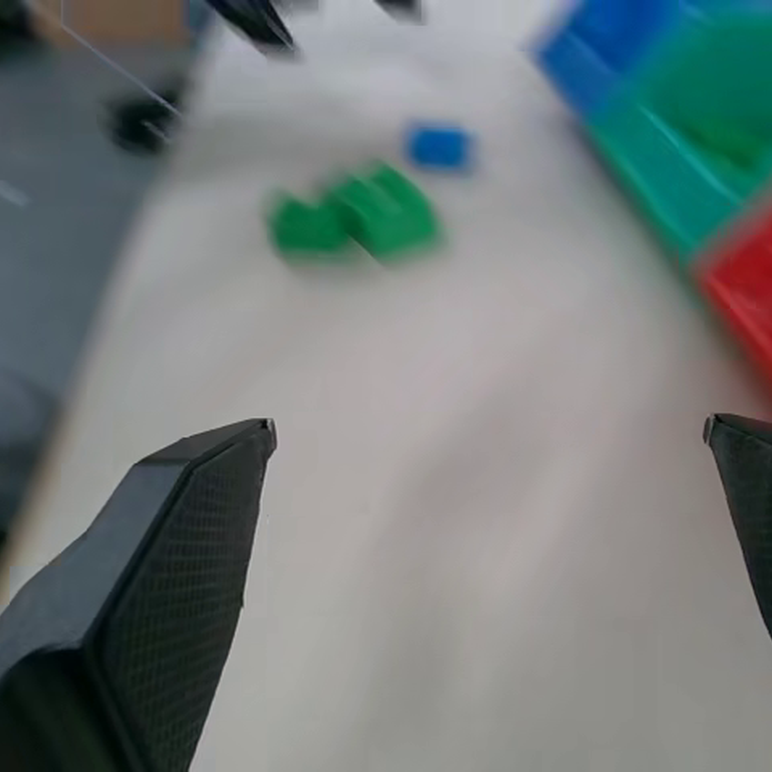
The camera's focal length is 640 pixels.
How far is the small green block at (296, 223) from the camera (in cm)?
26.7
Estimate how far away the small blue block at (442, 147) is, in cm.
32.5
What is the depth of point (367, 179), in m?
0.283
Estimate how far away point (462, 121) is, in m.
0.367
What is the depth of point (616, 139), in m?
0.278
